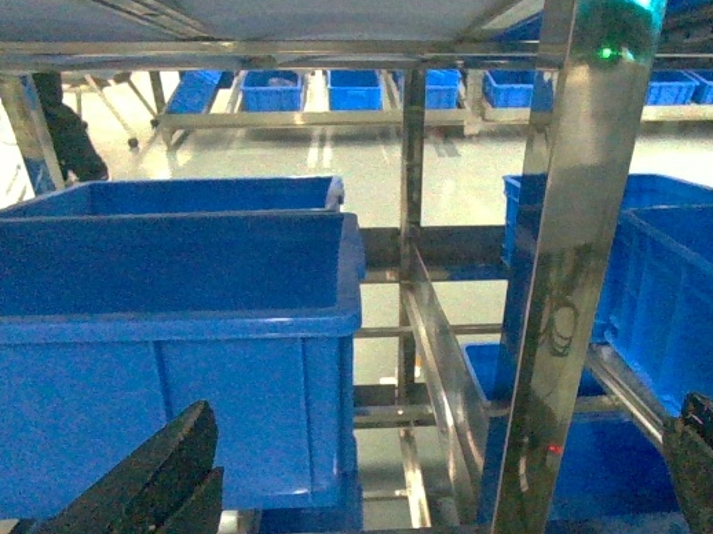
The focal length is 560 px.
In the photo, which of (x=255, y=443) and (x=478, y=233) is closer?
(x=255, y=443)

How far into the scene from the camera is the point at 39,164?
3.375 feet

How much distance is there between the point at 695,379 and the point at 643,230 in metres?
0.163

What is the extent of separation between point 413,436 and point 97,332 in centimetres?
99.6

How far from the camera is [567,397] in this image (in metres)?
0.314

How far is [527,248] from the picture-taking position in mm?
281

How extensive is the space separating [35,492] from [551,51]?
0.478 metres

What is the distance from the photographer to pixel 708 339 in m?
0.461

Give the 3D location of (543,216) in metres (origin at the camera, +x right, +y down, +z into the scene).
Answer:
(0.088, -0.024, 0.257)

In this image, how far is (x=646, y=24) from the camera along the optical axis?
0.211 m

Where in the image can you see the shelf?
(571, 284)

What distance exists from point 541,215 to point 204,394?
0.895 ft

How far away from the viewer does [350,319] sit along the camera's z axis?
1.241ft

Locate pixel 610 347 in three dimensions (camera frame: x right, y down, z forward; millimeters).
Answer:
(309, 98, 654)

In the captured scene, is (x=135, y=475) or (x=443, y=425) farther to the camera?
(x=443, y=425)

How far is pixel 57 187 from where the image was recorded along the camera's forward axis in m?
1.053

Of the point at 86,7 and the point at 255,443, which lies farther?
the point at 255,443

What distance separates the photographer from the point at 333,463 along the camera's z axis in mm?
437
